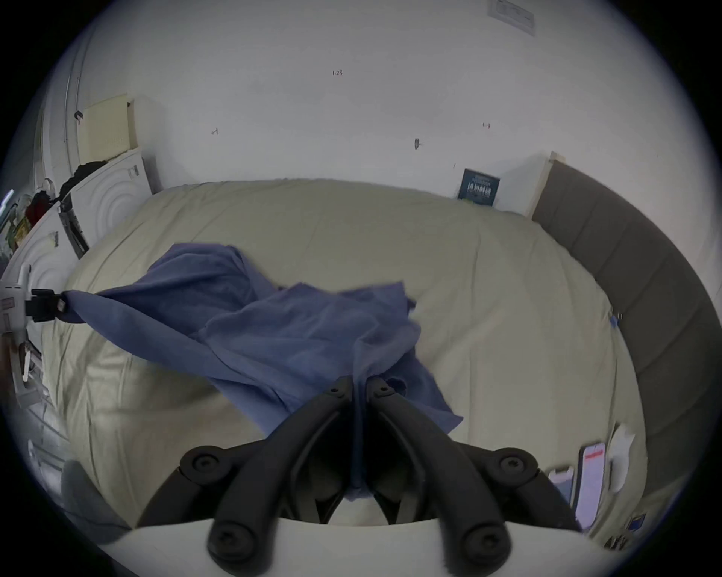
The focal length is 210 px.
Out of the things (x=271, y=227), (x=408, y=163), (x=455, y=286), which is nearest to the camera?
(x=455, y=286)

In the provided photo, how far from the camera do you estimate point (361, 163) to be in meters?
0.81

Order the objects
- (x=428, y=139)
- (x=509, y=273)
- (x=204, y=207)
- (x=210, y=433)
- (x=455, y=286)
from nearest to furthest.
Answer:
1. (x=210, y=433)
2. (x=455, y=286)
3. (x=509, y=273)
4. (x=204, y=207)
5. (x=428, y=139)

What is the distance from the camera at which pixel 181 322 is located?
228mm

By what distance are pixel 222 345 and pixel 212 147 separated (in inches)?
45.75

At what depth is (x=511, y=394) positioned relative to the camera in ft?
0.72

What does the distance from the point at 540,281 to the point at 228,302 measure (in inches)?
24.51

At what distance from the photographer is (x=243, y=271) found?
32.4cm

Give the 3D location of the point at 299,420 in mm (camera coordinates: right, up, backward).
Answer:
(-23, -49, -68)

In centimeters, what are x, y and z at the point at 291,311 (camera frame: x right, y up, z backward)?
(-8.8, -3.0, -26.0)

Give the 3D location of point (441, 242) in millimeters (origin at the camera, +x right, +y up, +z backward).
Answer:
(184, 105, -462)

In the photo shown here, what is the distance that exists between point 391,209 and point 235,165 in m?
0.86

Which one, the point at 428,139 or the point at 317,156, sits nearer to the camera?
the point at 428,139

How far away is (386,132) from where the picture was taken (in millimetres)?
704

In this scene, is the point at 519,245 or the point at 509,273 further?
the point at 519,245

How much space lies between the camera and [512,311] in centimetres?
31.9

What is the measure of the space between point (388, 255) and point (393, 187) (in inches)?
19.31

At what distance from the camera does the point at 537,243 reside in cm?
51.6

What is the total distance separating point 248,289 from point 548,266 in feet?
2.27

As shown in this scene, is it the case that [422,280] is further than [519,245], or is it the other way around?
[519,245]

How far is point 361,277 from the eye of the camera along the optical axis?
36.2cm

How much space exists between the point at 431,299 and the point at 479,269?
0.503ft

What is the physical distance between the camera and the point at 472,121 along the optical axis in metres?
0.60
